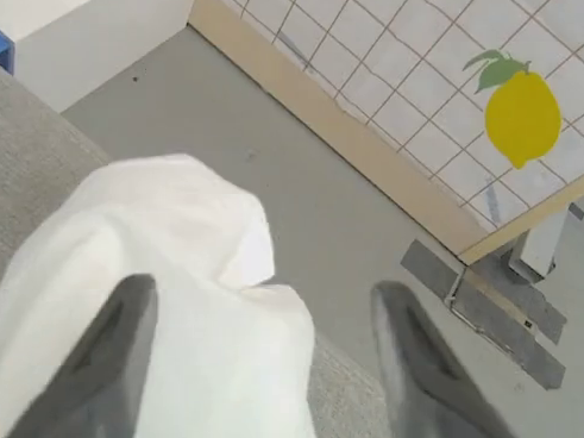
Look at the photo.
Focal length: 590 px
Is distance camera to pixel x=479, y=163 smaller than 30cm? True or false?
False
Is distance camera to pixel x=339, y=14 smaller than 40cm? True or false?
False
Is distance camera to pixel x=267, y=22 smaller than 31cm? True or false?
False
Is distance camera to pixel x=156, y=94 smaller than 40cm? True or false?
False
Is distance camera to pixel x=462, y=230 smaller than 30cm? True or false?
False
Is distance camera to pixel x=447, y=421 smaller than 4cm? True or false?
False
